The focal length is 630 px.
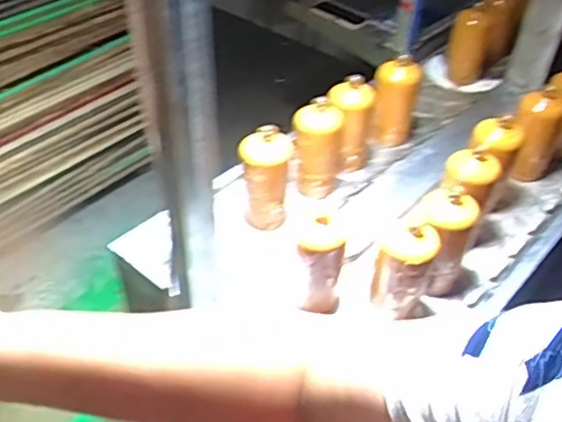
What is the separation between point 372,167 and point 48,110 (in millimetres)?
980

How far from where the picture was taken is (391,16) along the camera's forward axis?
170.4 centimetres

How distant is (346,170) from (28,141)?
97.6 cm

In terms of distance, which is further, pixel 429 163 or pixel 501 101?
pixel 501 101

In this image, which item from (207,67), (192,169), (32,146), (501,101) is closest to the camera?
(207,67)

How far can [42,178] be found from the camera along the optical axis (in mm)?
1786

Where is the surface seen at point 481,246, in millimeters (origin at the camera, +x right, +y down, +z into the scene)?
(338, 59, 1085)

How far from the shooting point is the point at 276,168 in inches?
39.97

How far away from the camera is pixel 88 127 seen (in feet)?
5.938

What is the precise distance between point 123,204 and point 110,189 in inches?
2.46

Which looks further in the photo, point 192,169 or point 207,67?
point 192,169

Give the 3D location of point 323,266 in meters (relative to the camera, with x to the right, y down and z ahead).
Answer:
(0.065, 0.085, 0.979)

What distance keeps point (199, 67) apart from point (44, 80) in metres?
1.218

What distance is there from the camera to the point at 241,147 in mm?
1009

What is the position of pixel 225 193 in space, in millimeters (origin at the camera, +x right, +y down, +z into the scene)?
(-99, -31, 1128)

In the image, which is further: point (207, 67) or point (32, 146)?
point (32, 146)

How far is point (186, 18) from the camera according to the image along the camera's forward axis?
57.3 cm

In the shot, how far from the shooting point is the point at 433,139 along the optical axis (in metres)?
1.309

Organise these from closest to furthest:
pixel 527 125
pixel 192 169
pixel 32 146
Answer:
pixel 192 169 < pixel 527 125 < pixel 32 146

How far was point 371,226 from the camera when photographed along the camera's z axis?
113.0 centimetres

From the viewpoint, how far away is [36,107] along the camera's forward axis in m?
1.695

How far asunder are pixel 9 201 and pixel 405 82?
1.166 meters

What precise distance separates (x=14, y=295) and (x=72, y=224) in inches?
10.33
